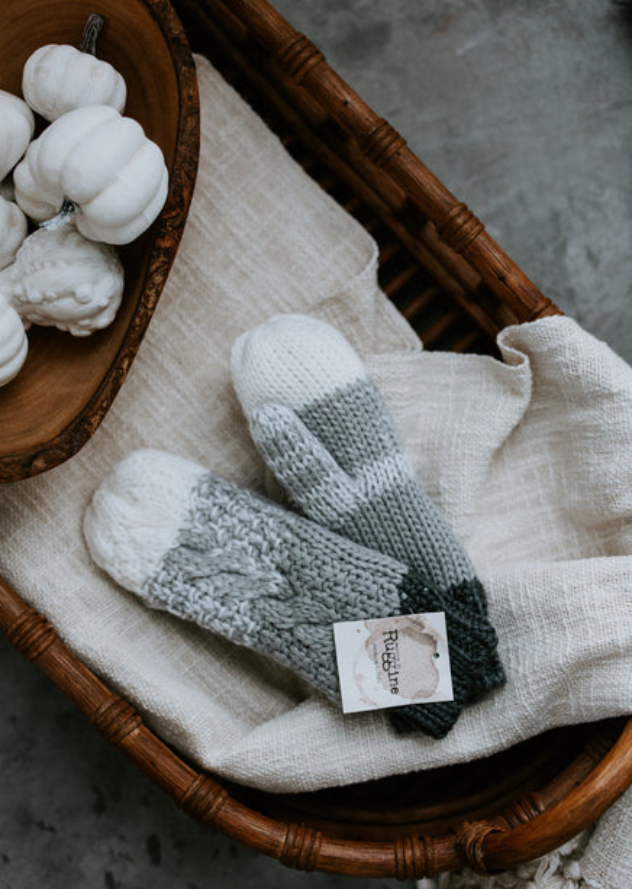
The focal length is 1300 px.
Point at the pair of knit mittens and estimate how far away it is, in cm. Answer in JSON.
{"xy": [308, 543], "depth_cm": 75.7}
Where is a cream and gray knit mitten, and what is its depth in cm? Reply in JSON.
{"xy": [360, 477], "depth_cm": 76.8}
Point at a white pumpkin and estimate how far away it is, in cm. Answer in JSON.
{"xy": [94, 174], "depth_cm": 68.3}
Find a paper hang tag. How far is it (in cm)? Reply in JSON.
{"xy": [393, 662], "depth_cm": 73.7}
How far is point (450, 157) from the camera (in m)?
0.961
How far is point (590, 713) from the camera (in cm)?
73.5
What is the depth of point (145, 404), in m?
0.822
